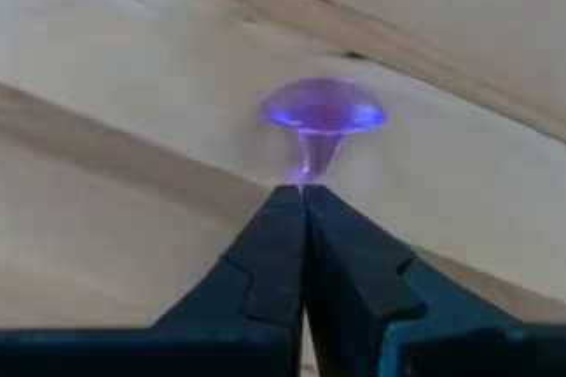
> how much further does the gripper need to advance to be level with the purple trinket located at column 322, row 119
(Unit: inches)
0.6 in
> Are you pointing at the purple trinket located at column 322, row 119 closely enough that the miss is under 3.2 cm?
yes
